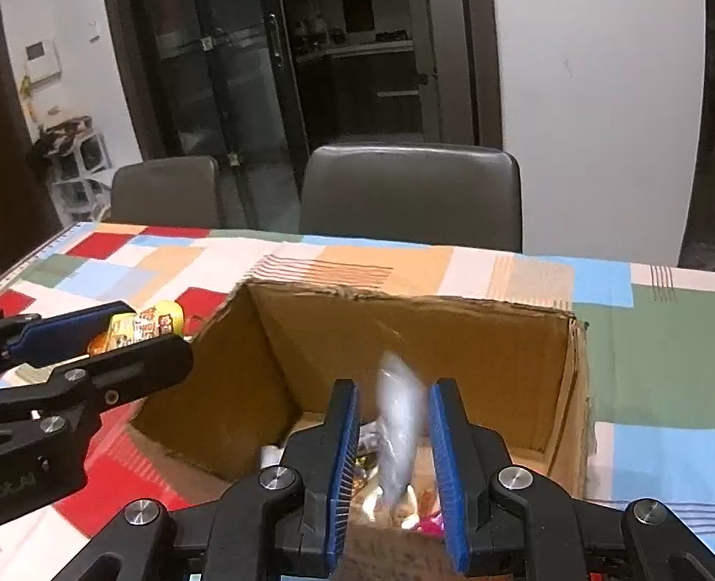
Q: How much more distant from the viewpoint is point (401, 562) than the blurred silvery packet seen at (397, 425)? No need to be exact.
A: 6 centimetres
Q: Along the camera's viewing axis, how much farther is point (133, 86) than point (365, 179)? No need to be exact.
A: 97 centimetres
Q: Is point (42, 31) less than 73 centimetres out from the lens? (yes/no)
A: no
